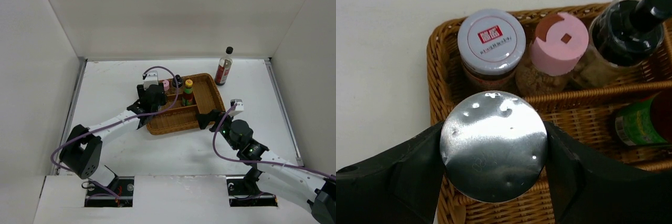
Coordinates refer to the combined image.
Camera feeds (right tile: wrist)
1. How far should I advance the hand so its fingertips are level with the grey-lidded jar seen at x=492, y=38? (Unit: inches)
3.7 inches
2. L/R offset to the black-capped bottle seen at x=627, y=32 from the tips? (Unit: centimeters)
Right by 11.1 centimeters
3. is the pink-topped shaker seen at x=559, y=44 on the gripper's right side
Yes
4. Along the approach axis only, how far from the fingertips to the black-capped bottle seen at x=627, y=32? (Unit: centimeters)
8.8 centimeters
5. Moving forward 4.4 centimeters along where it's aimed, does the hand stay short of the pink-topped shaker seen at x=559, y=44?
Yes
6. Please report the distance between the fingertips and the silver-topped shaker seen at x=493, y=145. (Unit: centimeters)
3.5 centimeters
